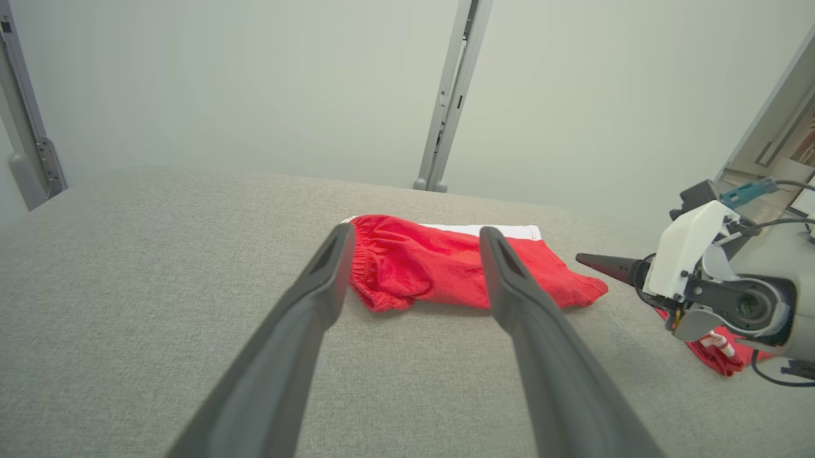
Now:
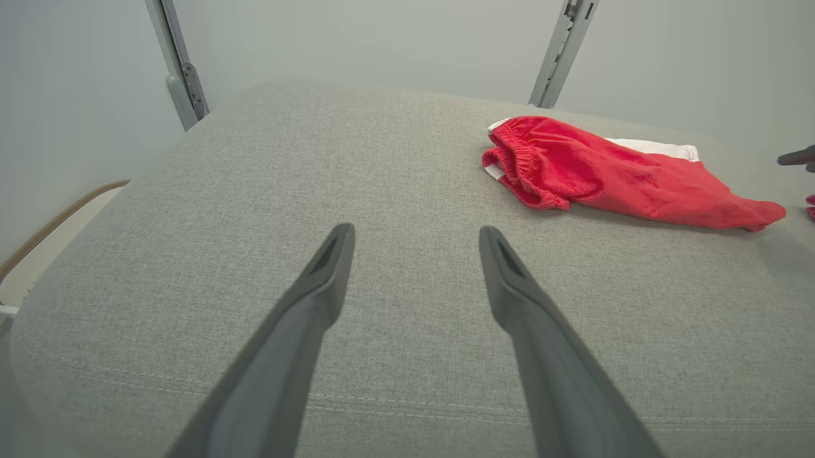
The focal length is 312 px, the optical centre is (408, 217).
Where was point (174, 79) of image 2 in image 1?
[20, 157]
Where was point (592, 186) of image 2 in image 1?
[426, 284]
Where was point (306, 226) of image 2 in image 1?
[97, 363]
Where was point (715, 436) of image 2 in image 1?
out of view
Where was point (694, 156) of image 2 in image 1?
[537, 235]
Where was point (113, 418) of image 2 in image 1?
out of view
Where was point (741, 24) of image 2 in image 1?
[578, 112]
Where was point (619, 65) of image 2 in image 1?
[488, 145]
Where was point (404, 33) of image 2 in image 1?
[291, 114]
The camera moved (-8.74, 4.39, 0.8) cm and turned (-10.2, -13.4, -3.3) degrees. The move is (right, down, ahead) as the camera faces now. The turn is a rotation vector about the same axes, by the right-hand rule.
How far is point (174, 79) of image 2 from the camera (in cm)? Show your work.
Same point in image 1: (20, 157)
Lens distortion: too large to triangulate
Depth ~ 75.2 cm
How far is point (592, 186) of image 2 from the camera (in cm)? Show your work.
Same point in image 1: (426, 284)
Lens distortion: small
Corrected for the turn = (426, 284) rotated by (10.2, 13.4, 3.3) degrees = (498, 232)
Disparity in x = 498 - 592 = -94 px
Pixels from centre = 498 - 408 = 90 px
Depth = (focal length * move right - pixels from centre * move ahead) / disparity = (312 * (-8.74) - 90 * 0.8) / (-94) = (-2726.88 - 72) / (-94) = -2798.88 / (-94) = 29.8 cm
